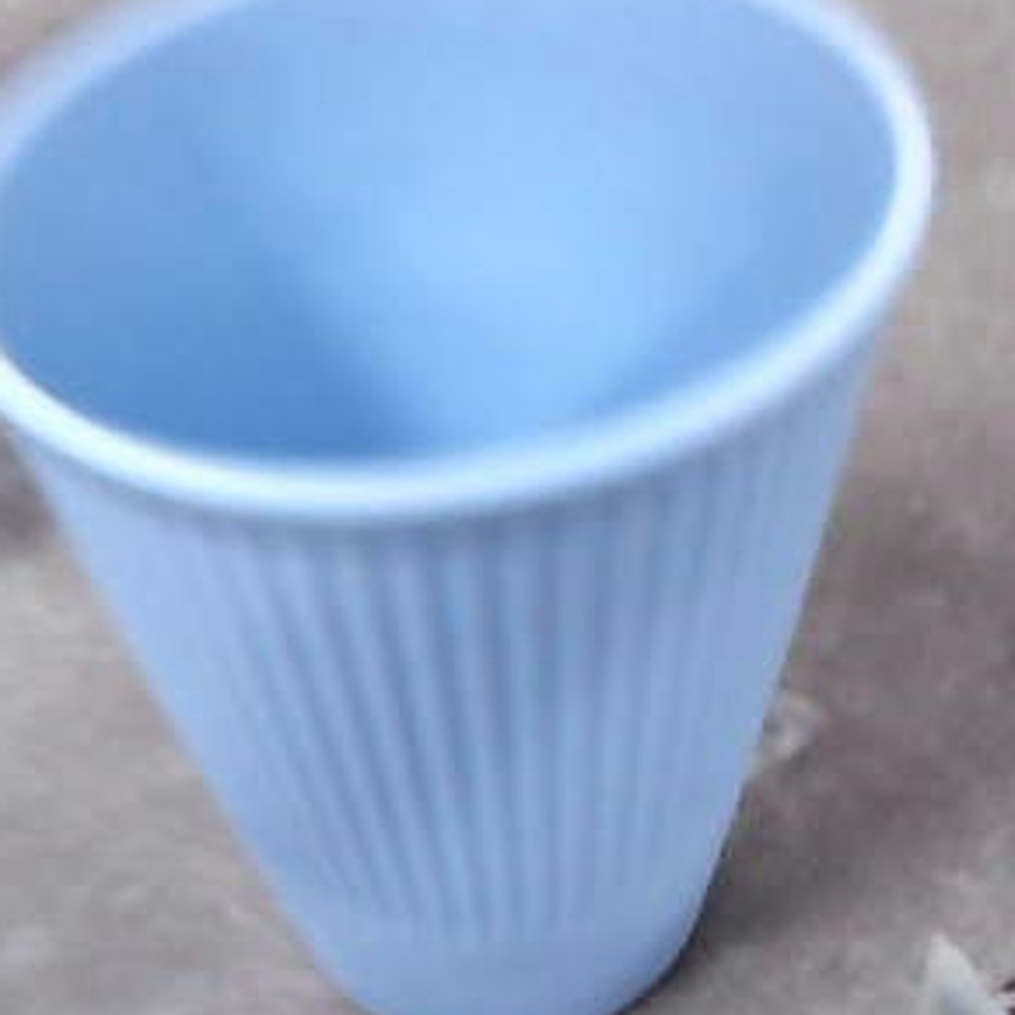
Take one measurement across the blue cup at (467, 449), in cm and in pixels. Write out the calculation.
Actual size ≈ 7.6 cm
Opposite edges: (136, 650), (930, 170)
Apparent size = √((930 − 136)² + (650 − 170)²) = 928 px
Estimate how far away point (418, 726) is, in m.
0.131
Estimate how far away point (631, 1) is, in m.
0.154
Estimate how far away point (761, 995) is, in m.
0.196
